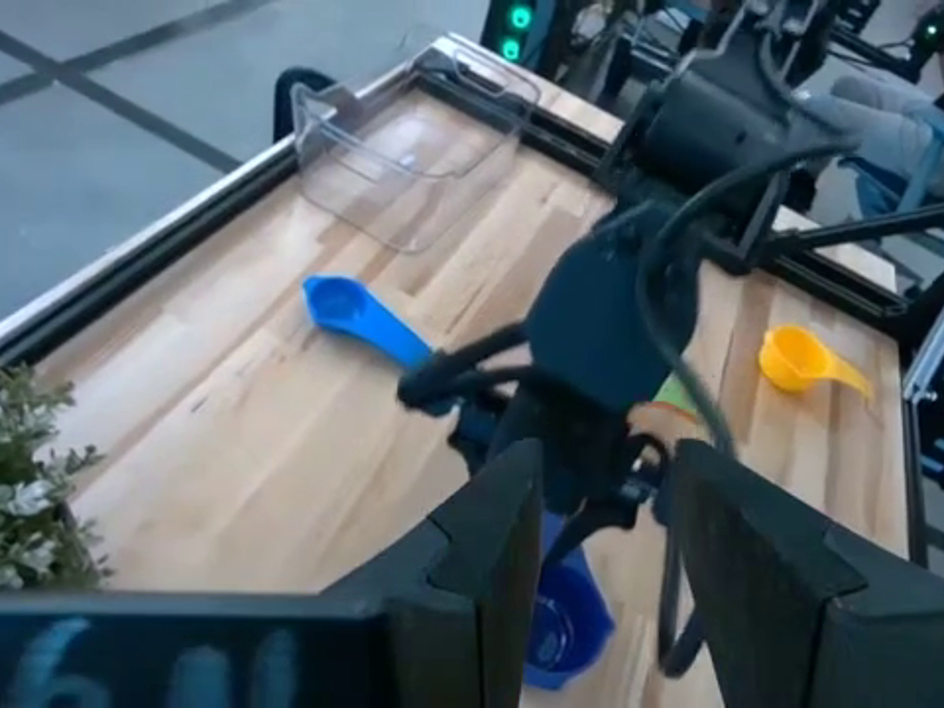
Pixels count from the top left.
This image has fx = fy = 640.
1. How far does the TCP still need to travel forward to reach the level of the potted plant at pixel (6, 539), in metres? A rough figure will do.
For the fingertips to be even with the potted plant at pixel (6, 539), the arm must advance 0.10 metres.
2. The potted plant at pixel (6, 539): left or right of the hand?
From the hand's current position, the potted plant at pixel (6, 539) is to the left.
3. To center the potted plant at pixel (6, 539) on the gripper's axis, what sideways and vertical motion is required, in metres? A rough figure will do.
Aligning the claw with the potted plant at pixel (6, 539) in the end effector's frame takes 0.22 metres to the left and 0.09 metres down.
